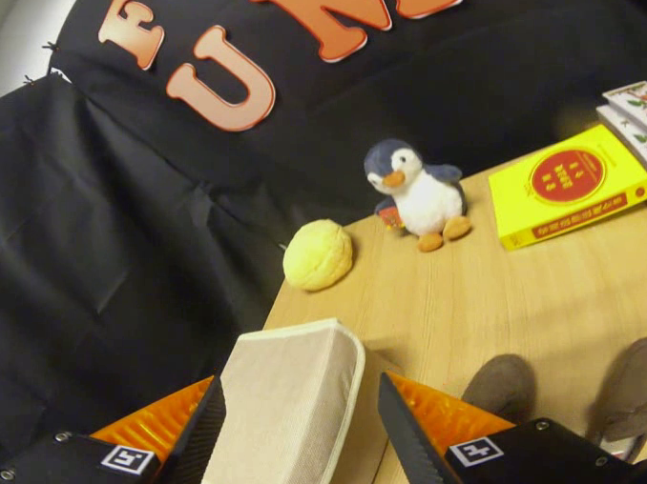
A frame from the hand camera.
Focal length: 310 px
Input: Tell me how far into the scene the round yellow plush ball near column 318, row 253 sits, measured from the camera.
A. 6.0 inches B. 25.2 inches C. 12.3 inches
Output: B
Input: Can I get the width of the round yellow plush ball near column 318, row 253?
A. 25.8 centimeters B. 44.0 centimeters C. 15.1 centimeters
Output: C
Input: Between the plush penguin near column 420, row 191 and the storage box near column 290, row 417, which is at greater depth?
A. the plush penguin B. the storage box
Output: A
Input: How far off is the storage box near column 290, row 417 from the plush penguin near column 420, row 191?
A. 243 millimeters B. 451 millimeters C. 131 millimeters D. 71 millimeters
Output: B
